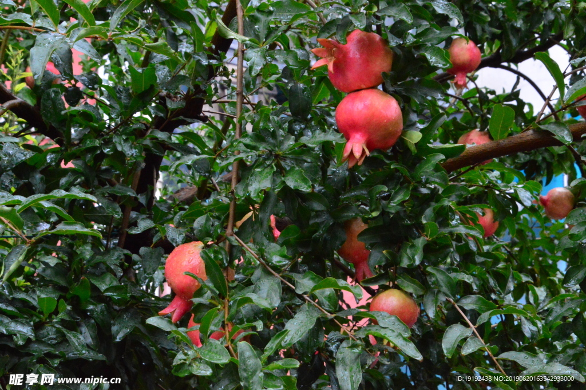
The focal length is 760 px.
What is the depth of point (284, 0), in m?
0.978
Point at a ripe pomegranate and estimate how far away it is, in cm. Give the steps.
Position in the image: (355, 60)
Opposite edges: (313, 64), (392, 59)
Size in pixels = sqrt((392 - 313)^2 + (64 - 59)^2) = 79 px
Actual size ≈ 9.8 cm
Distance = focal length * actual size / size in pixels = 760 * 9.8 / 79 = 94.3 cm
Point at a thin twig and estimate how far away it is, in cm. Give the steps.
Position in the image: (293, 287)
Opposite edges: (232, 235), (356, 339)
Size in pixels = sqrt((356 - 232)^2 + (339 - 235)^2) = 162 px
Actual size ≈ 19.4 cm
Distance = focal length * actual size / size in pixels = 760 * 19.4 / 162 = 91.0 cm
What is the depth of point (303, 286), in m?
0.907
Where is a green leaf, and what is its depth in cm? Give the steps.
Position in the image: (71, 229)
Opposite edges: (38, 235), (101, 233)
Size in pixels = sqrt((101 - 38)^2 + (235 - 233)^2) = 63 px
Actual size ≈ 7.5 cm
Distance = focal length * actual size / size in pixels = 760 * 7.5 / 63 = 90.5 cm
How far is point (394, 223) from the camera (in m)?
1.020
